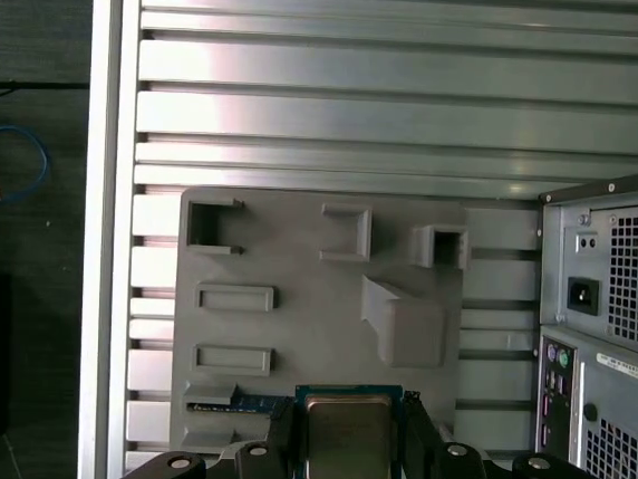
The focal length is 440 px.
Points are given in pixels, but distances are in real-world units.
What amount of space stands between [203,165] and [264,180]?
49 mm

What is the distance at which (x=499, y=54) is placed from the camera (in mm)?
344

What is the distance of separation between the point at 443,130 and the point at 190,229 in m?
0.205

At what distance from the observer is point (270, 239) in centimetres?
33.5

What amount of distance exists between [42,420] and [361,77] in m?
1.297

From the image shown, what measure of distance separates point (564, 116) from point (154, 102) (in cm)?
32.2

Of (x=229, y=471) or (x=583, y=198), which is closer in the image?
(x=229, y=471)

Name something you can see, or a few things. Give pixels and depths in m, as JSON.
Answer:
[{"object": "long green memory stick", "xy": [234, 403], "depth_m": 0.319}, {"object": "cpu", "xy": [348, 440], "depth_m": 0.149}, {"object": "grey tray", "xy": [311, 270], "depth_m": 0.336}]

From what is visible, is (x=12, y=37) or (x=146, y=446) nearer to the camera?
(x=146, y=446)

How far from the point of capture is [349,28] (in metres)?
0.342

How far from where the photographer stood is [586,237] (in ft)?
1.004

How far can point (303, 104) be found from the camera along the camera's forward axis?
342mm

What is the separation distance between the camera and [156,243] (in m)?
0.344

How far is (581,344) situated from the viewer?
11.15 inches

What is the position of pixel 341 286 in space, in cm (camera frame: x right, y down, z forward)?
(1.7, 3.6, 33.6)

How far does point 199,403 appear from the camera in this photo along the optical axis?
1.032ft

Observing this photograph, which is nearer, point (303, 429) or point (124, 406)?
point (303, 429)

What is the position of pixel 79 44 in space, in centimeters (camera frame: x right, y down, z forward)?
(-64.3, -52.5, 118.4)
